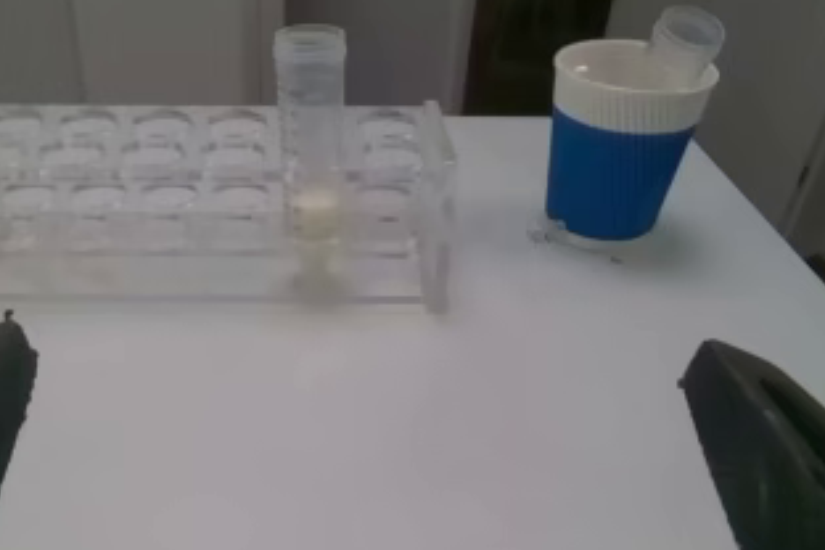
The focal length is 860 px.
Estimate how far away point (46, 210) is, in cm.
40.6
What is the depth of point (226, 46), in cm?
108.6
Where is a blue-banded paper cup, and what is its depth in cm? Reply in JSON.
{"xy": [625, 120], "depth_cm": 40.6}
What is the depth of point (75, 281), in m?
0.427
